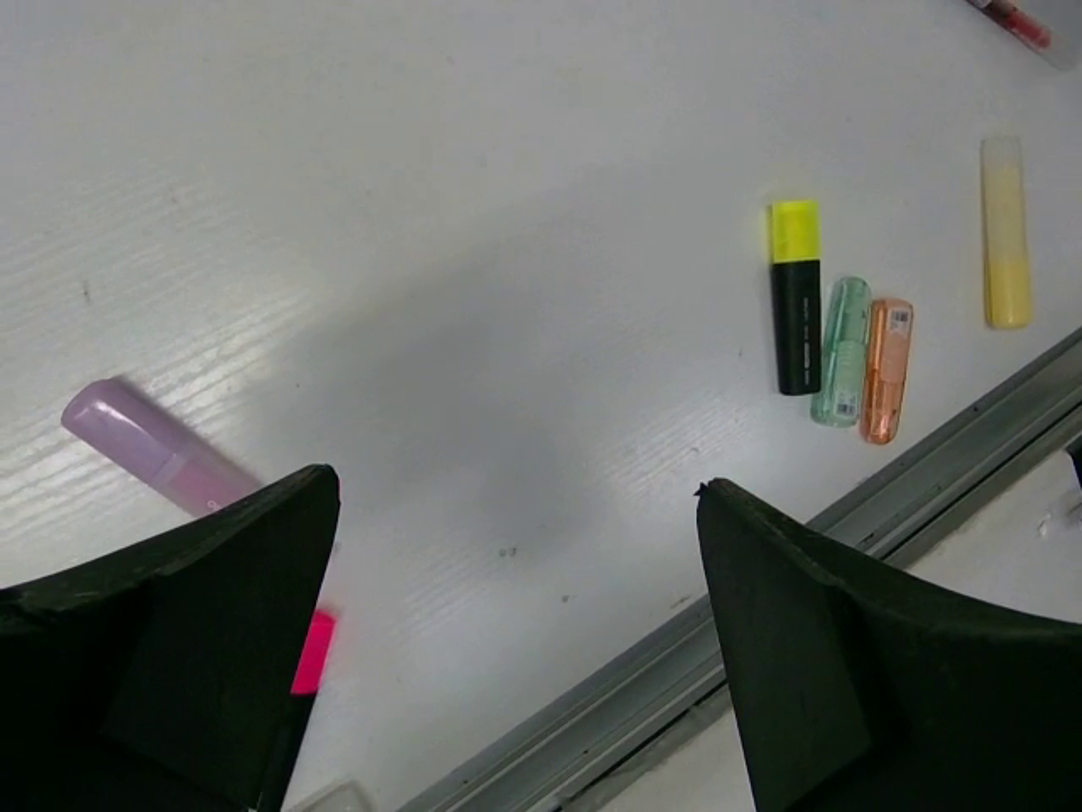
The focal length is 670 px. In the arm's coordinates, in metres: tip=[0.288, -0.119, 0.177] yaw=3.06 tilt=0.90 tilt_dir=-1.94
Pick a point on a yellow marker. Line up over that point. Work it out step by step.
Yellow marker: at (1008, 300)
Where the gripper would land: (411, 436)
Error right in the picture ≈ 0.364 m
Error up in the picture ≈ 0.079 m
Picture right, in the arm's axes = (cos(yaw), sin(yaw)) = (cos(3.06), sin(3.06)) = (-0.997, 0.082)
Picture up, in the arm's axes = (-sin(yaw), cos(yaw)) = (-0.082, -0.997)
Move = error right × picture right + error up × picture up = 0.364 × (-0.997, 0.082) + 0.079 × (-0.082, -0.997) = (-0.369, -0.049) m
Goal = tip + move = (0.288, -0.119) + (-0.369, -0.049) = (-0.081, -0.168) m
Length of the move = √((-0.369)² + (-0.049)²) = 0.372 m
Lined up before the move (within 0.02 m)? 0.372 ≥ 0.02, so no
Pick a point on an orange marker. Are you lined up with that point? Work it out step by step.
Orange marker: at (891, 313)
Where the gripper would land: (411, 436)
Error right in the picture ≈ 0.271 m
Error up in the picture ≈ 0.066 m
Picture right, in the arm's axes = (cos(yaw), sin(yaw)) = (cos(3.06), sin(3.06)) = (-0.997, 0.082)
Picture up, in the arm's axes = (-sin(yaw), cos(yaw)) = (-0.082, -0.997)
Move = error right × picture right + error up × picture up = 0.271 × (-0.997, 0.082) + 0.066 × (-0.082, -0.997) = (-0.276, -0.044) m
Goal = tip + move = (0.288, -0.119) + (-0.276, -0.044) = (0.012, -0.163) m
Length of the move = √((-0.276)² + (-0.044)²) = 0.279 m
Lined up (within 0.02 m)? 0.279 ≥ 0.02, so no
